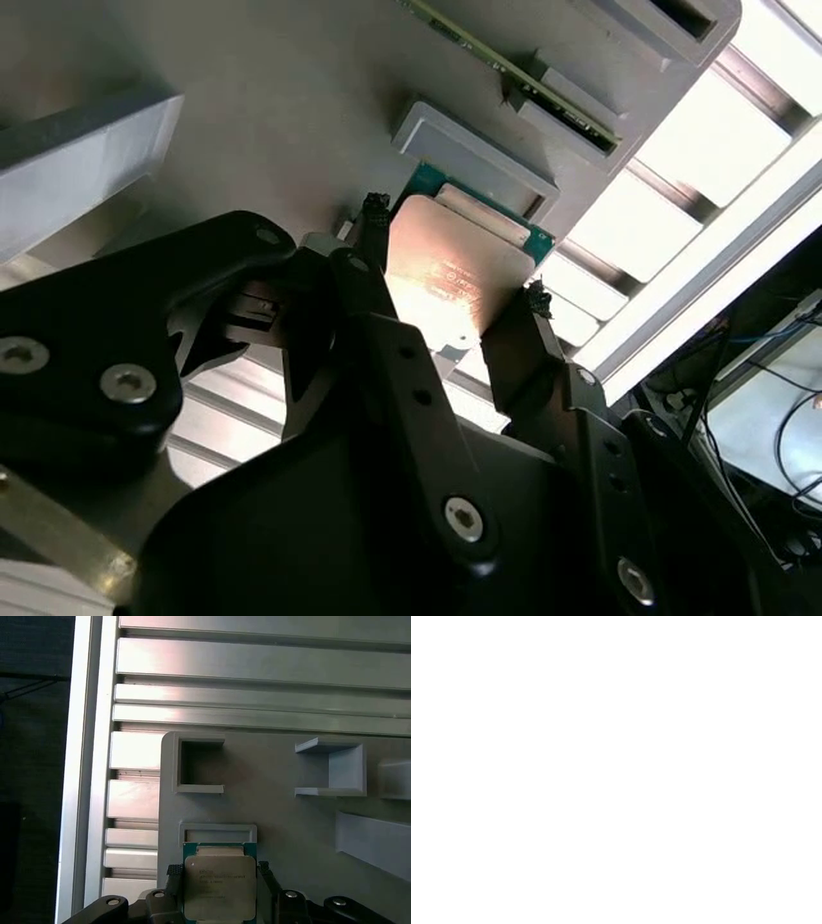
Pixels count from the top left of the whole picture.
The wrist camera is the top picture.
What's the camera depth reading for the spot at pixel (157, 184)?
Along the camera's viewing axis, the spot at pixel (157, 184) is 7.4 inches out.
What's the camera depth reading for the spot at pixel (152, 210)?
Along the camera's viewing axis, the spot at pixel (152, 210) is 7.6 inches out.
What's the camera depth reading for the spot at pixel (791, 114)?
Along the camera's viewing axis, the spot at pixel (791, 114) is 6.9 inches out.
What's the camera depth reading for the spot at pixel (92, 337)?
Along the camera's viewing axis, the spot at pixel (92, 337) is 2.7 inches out.
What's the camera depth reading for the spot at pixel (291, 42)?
Along the camera's viewing axis, the spot at pixel (291, 42) is 6.3 inches out.
